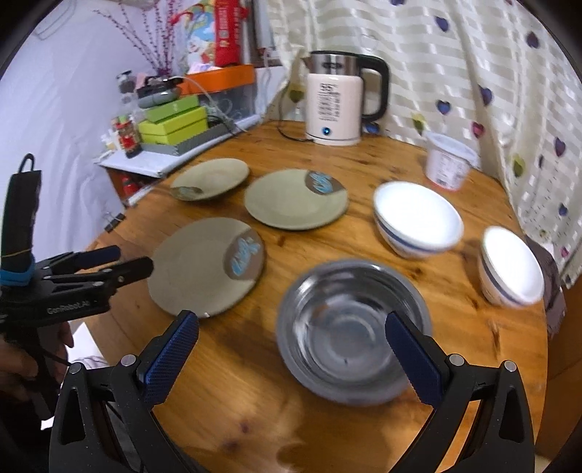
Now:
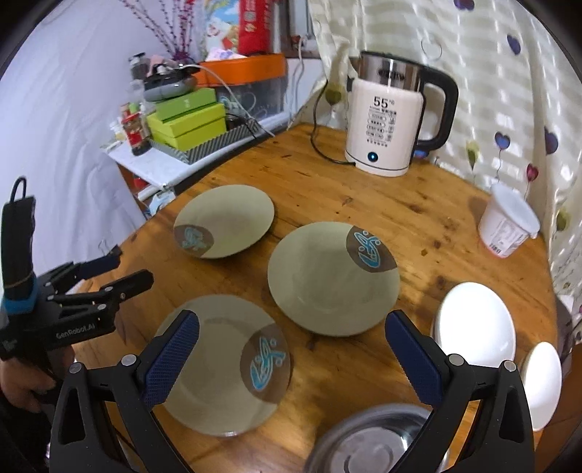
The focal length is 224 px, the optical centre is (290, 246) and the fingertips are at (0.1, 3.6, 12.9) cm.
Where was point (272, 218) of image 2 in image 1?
[247, 173]
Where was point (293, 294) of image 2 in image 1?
[265, 210]
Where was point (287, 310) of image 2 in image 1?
[260, 218]
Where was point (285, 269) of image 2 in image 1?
[257, 197]
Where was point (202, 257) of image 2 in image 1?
[193, 199]
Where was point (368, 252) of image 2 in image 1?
[321, 184]
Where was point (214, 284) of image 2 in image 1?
[203, 217]
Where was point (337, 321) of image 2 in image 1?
[300, 221]
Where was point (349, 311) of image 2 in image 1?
[308, 216]
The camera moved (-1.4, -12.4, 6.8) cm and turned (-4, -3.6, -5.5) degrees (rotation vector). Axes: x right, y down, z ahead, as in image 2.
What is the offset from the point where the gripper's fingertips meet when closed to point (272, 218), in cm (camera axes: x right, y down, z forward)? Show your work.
Match in image 1: (247, 173)
Lens distortion: too large to triangulate
Depth ≈ 29.8 cm
Right of the camera = (x - centre x) · depth / focal length = (272 - 290) · 29.8 / 224 = -2.4 cm
Down from the camera = (y - centre y) · depth / focal length = (218 - 246) · 29.8 / 224 = -3.7 cm
Offset = (right, down, depth) - fingertips = (-2.4, -3.7, 29.8) - (0.1, 3.6, 12.9) = (-2.5, -7.3, 16.9) cm
If I closed now, would that point be between the fingertips? no
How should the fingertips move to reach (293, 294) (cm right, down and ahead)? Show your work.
Match in image 1: (265, 210)
Lens distortion: small
Corrected for the turn = (265, 210) rotated by (4, 3.6, 5.5) degrees = (283, 192)
Parallax in y = 192 - 294 = -102 px
Pixels from centre = 192 - 246 = -54 px
Depth = (focal length · move down - pixels from centre · move ahead) / parallax = (224 · (-12.4) - (-54) · 6.8) / (-102) = (-2777.6 - (-367.2)) / (-102) = -2410.4 / (-102) = 23.6 cm
Right of the camera = (x - centre x) · depth / focal length = (293 - 290) · 23.6 / 224 = 0.3 cm
Down from the camera = (y - centre y) · depth / focal length = (294 - 246) · 23.6 / 224 = 5.1 cm
Offset = (right, down, depth) - fingertips = (0.3, 5.1, 23.6) - (0.1, 3.6, 12.9) = (0.2, 1.5, 10.7) cm
If I closed now, would that point be between the fingertips? no
